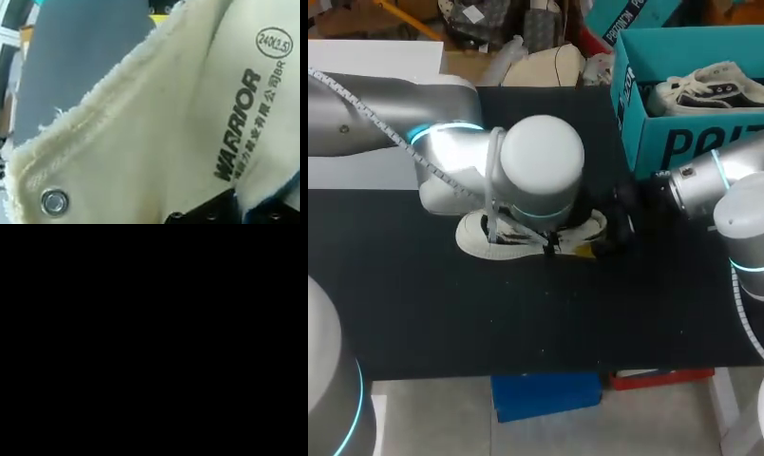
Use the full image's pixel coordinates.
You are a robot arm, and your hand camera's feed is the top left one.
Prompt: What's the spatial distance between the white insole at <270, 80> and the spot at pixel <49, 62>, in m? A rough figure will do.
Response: 0.31 meters

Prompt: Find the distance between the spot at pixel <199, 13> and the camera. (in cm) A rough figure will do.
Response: 9 centimeters

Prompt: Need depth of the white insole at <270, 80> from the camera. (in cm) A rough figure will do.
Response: 8 centimeters

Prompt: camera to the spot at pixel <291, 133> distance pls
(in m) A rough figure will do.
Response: 0.08 meters

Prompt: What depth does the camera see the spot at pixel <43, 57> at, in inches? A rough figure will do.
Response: 13 inches

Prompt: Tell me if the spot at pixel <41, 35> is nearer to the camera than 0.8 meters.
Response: yep

